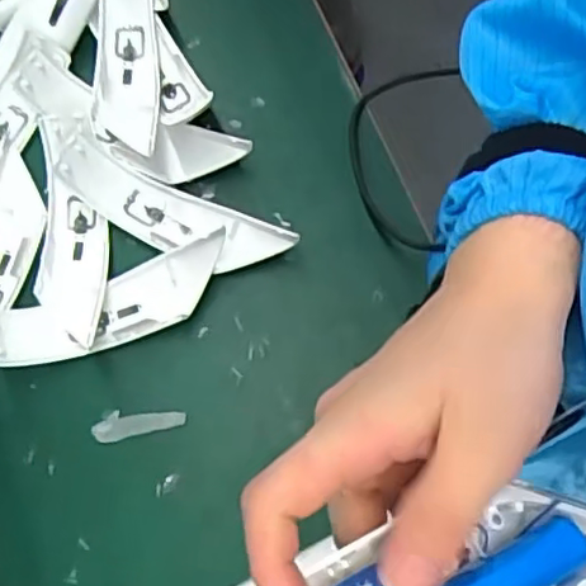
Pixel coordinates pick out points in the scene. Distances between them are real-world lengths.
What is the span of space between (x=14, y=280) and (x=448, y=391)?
41.1cm

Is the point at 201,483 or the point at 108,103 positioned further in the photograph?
the point at 108,103

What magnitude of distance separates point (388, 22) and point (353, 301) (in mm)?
1211

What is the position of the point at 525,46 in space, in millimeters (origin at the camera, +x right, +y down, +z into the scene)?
(91, -97, 304)

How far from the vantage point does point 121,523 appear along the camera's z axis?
527mm

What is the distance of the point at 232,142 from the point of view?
58.2cm

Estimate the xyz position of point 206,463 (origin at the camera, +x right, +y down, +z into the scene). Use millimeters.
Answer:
(-61, 120, 539)

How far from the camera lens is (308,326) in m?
0.563

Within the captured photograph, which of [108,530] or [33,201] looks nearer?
[108,530]

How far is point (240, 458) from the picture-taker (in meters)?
0.542

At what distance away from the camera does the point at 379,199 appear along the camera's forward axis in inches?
23.01

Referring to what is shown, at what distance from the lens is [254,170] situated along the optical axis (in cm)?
60.0

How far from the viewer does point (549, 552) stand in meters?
0.264

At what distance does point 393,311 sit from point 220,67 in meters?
0.241

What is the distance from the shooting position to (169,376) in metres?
0.555

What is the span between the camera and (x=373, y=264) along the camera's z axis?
0.576 meters

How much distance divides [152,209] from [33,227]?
0.311ft

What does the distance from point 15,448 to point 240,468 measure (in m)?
0.160

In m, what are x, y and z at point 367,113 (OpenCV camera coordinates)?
(0.058, -0.141, 0.606)

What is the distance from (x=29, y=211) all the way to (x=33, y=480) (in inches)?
8.01
